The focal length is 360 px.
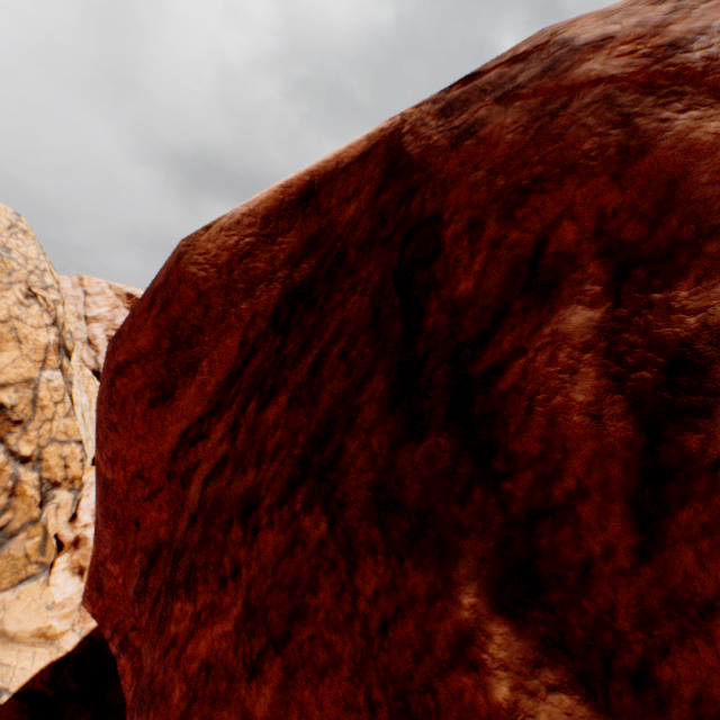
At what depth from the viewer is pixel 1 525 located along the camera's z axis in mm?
16375

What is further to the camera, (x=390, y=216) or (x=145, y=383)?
(x=145, y=383)

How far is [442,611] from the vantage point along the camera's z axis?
144 centimetres

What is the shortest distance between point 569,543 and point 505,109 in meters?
2.18

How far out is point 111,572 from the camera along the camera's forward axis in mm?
3924

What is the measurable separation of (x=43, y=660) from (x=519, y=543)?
22.8m

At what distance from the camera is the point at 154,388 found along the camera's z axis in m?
2.81

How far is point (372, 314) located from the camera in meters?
2.26

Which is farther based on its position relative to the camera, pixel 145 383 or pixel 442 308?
pixel 145 383

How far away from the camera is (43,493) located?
1817cm

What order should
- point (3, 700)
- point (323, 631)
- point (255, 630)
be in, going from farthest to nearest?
point (3, 700), point (255, 630), point (323, 631)

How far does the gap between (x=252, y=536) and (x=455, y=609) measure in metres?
1.28

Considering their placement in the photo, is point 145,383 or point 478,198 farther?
point 145,383

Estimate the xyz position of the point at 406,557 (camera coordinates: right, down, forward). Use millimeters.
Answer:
(205, 865, 1577)

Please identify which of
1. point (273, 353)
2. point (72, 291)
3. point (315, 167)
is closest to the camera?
point (273, 353)

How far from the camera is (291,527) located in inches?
79.3

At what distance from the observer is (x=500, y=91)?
6.96ft

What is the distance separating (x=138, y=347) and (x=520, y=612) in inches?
116

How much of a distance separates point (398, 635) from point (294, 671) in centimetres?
68

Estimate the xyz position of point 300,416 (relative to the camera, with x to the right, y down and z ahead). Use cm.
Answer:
(-36, 35, 220)

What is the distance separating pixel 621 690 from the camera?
3.91 feet

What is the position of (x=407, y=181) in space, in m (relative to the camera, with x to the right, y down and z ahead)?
(0.31, -1.14, 2.30)

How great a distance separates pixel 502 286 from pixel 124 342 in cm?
281
